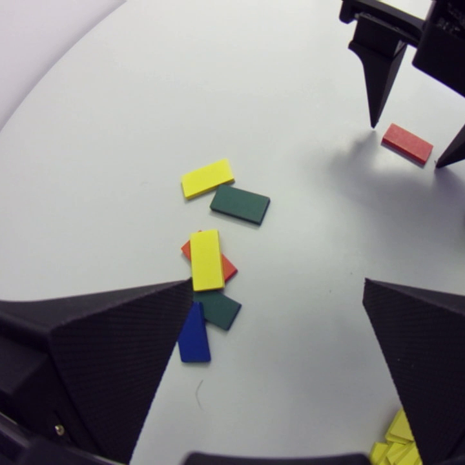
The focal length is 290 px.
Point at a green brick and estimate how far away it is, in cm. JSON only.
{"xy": [235, 202], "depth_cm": 21.8}
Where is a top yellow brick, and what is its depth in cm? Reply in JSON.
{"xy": [212, 175], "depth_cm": 22.9}
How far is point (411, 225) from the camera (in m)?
0.200
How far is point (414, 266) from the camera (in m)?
0.188
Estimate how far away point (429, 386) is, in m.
0.062
